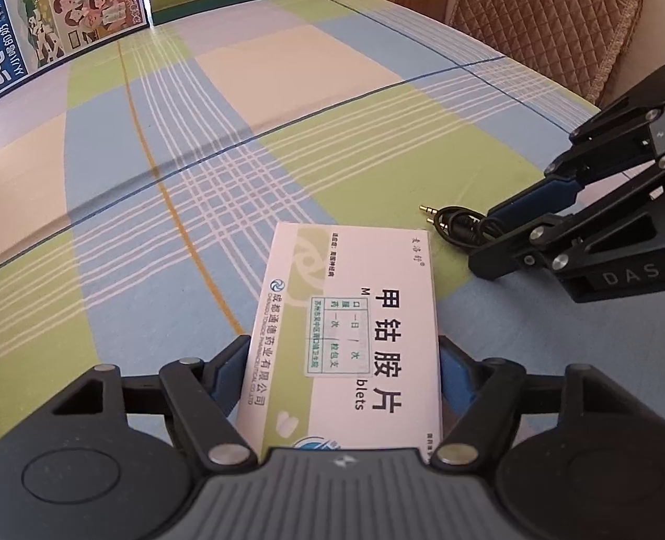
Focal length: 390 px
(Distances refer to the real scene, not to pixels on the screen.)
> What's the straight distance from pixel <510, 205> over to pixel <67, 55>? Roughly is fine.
About 54cm
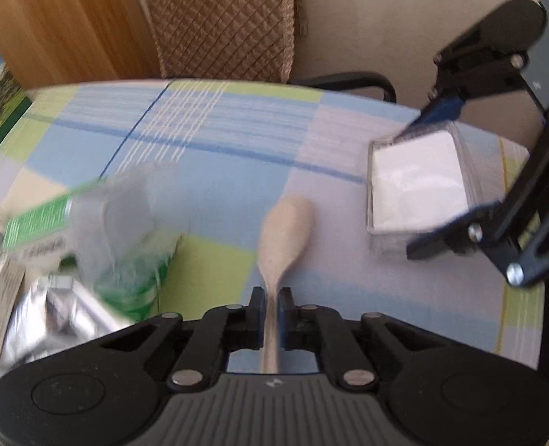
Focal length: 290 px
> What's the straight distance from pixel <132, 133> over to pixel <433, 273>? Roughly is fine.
About 29cm
